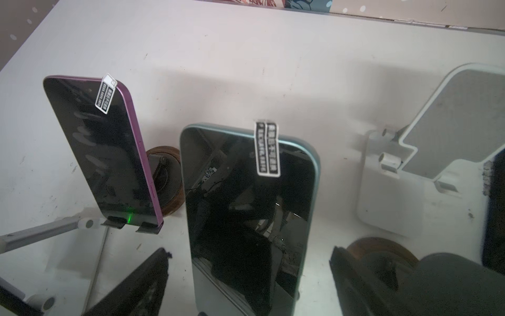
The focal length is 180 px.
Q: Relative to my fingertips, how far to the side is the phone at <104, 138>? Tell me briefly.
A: It comes to 5.0in to the left.
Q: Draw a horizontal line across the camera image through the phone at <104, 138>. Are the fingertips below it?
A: Yes.
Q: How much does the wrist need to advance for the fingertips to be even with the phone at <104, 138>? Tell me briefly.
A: Roughly 3.1in.
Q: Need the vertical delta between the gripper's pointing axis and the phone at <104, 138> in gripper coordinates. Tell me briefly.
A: 1.3in up relative to the gripper axis.
